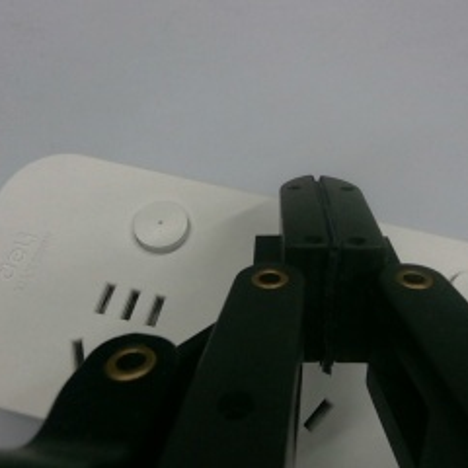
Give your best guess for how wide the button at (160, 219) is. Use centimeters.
Roughly 1.4cm.

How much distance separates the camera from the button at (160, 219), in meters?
Roughly 0.112m.

